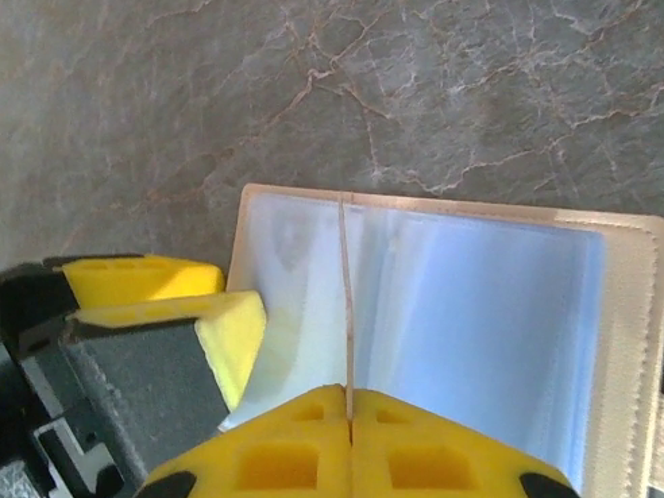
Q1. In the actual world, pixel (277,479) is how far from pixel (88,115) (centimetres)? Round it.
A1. 33 centimetres.

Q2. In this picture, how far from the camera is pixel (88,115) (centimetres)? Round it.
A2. 35 centimetres.

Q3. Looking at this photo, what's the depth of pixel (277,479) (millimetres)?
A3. 75 millimetres.

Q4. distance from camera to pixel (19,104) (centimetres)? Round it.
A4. 44 centimetres.

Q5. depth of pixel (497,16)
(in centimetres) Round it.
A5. 15 centimetres.

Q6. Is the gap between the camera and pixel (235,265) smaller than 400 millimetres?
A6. Yes.

